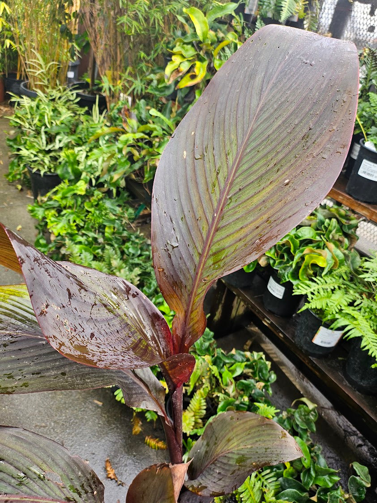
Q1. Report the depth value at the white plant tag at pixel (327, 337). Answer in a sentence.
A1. Its depth is about 1.26 m.

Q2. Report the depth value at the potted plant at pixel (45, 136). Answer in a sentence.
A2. Its depth is about 2.33 m.

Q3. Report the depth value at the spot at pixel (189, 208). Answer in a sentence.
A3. Its depth is about 0.82 m.

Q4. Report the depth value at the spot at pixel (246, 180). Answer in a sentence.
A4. Its depth is about 0.79 m.

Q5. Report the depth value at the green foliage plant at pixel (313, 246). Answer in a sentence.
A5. Its depth is about 1.33 m.

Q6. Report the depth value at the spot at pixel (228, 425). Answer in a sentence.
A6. Its depth is about 0.99 m.

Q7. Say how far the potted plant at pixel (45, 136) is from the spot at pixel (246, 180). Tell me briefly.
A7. Roughly 1.77 m in a straight line.

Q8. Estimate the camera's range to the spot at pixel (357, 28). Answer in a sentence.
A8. The camera is 1.53 m from the spot at pixel (357, 28).

